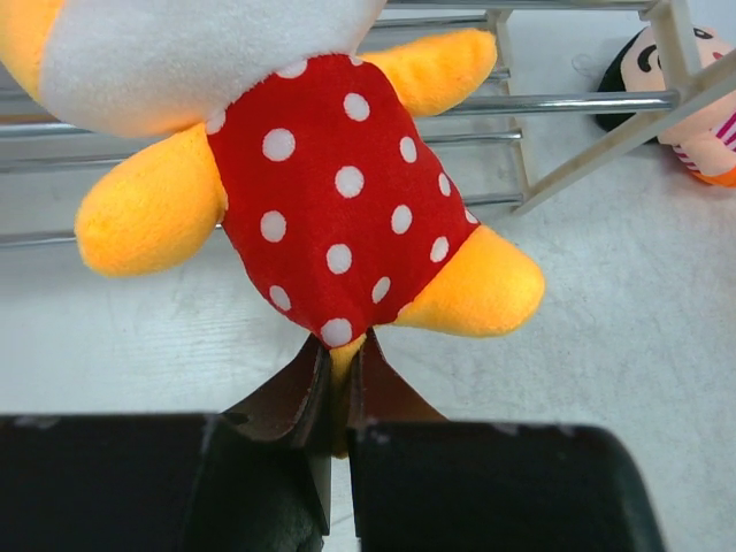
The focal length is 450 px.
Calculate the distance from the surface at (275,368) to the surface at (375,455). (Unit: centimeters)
Somewhere around 33.9 centimeters.
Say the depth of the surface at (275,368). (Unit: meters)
Looks like 0.358 meters.
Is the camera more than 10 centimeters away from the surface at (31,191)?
yes
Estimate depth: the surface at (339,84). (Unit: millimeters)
Somewhere near 109 millimeters.
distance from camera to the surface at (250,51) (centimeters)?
Looks like 10.2 centimeters.
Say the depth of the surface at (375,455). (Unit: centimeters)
3.2 centimeters.
